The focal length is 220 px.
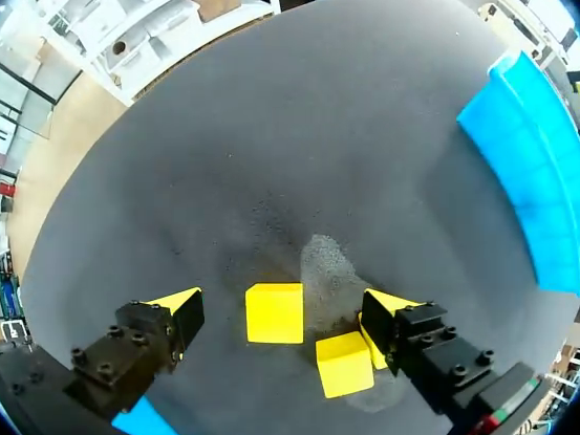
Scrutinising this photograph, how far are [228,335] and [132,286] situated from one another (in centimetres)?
9.2

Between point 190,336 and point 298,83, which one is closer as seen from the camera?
point 190,336

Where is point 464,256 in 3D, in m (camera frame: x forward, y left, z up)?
(0.131, -0.136, -0.031)

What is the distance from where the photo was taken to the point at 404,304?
0.278ft

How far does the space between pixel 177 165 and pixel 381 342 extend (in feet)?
0.585

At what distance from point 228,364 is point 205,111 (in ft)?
0.661

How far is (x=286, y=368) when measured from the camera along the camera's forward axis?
0.130 m

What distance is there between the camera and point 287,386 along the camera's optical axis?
5.02 inches

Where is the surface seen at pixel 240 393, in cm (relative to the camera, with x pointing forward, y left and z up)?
(12.8, 3.6, -13.7)

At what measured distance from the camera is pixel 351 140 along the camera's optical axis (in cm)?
14.9

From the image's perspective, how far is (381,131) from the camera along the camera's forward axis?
14.8cm

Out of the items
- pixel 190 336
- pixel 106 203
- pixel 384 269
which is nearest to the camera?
pixel 190 336

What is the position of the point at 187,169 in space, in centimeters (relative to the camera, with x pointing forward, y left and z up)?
(15.4, 7.9, 3.7)

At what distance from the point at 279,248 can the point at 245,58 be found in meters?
0.176

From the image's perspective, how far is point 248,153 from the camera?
152 millimetres

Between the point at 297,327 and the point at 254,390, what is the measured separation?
0.265 ft

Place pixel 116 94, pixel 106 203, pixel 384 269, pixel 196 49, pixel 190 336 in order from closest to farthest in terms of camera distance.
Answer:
pixel 190 336, pixel 384 269, pixel 106 203, pixel 116 94, pixel 196 49

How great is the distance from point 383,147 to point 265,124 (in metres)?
0.089

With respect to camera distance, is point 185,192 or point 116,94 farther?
point 116,94

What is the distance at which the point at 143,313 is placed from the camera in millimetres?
64

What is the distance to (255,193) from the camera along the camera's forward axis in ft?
0.485

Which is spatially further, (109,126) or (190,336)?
(109,126)

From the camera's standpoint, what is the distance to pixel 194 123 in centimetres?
15.9
